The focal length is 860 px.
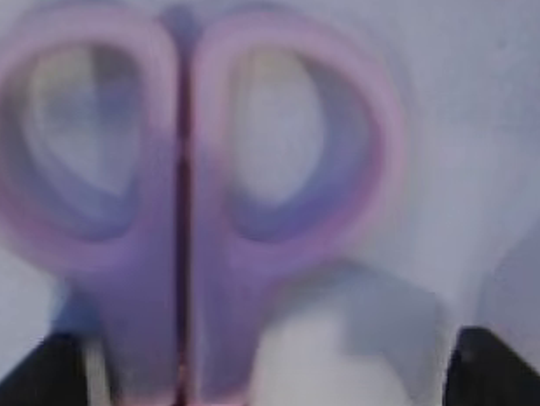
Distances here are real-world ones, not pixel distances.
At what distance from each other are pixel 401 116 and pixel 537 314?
3.7 centimetres

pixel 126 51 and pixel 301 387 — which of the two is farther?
pixel 301 387

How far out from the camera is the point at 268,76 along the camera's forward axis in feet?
0.336

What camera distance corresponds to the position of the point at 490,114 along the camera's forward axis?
10.7cm

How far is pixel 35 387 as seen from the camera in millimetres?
100

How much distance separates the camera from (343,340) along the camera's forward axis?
0.121 meters

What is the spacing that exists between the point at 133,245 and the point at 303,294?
0.081 ft

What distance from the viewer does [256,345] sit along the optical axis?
117 millimetres

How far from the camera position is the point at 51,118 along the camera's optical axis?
0.103 meters

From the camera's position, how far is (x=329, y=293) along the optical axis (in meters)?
0.118

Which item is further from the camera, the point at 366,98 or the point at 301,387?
the point at 301,387

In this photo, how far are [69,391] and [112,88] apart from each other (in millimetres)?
37

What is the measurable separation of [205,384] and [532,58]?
0.059 metres

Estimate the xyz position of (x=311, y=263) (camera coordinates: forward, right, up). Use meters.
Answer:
(0.111, 0.005, -0.008)

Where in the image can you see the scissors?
[182, 191]

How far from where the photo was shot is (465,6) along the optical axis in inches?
3.96

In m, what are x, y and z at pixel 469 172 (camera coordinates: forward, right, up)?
(0.111, 0.026, 0.004)
